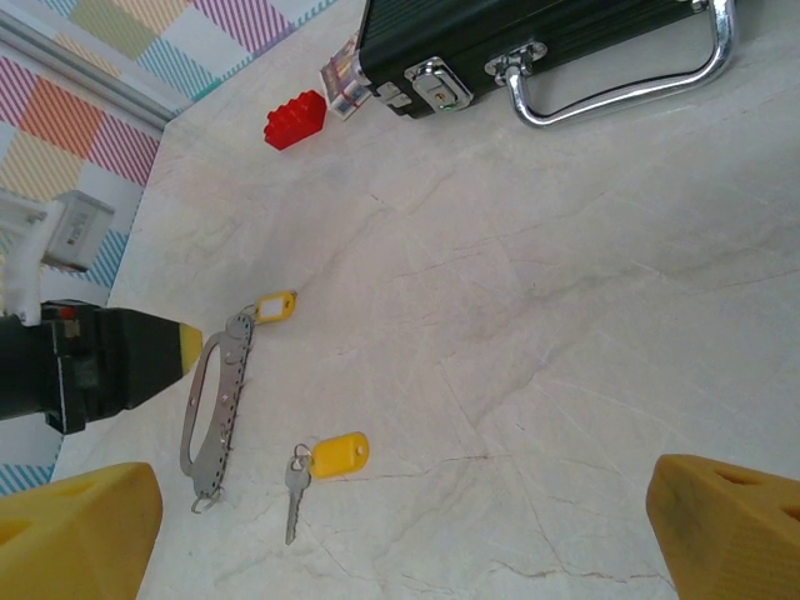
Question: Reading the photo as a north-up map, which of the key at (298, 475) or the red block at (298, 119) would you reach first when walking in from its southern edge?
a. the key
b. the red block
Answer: a.

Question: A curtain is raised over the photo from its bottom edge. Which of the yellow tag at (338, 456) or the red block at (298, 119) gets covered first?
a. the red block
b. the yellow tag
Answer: b.

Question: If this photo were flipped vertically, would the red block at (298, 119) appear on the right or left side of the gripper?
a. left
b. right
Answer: a.

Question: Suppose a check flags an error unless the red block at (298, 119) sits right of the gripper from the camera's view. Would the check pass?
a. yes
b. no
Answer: b.

